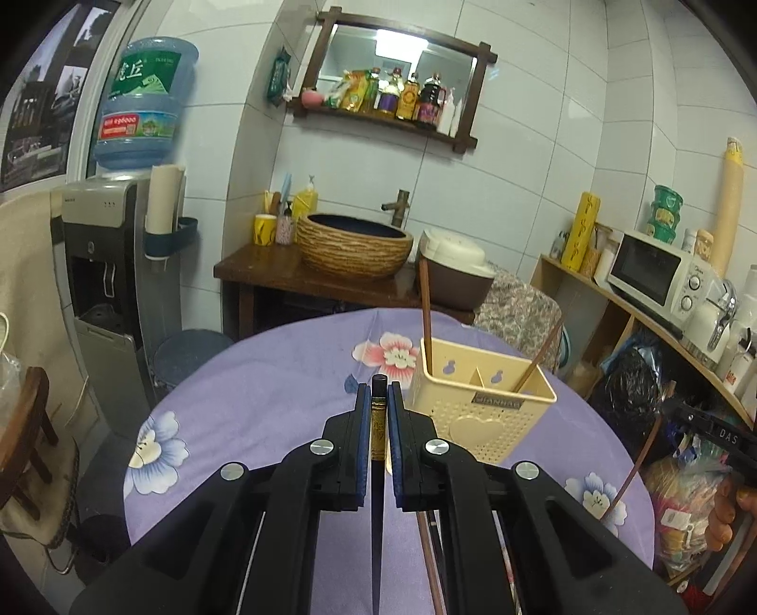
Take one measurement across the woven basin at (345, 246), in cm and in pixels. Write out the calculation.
True size: about 33.8 cm
Edges: (296, 236), (406, 259)
Apparent size = sqrt((406 - 296)^2 + (259 - 236)^2) = 112 px
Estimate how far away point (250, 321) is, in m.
0.83
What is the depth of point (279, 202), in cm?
102.8
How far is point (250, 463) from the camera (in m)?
0.27
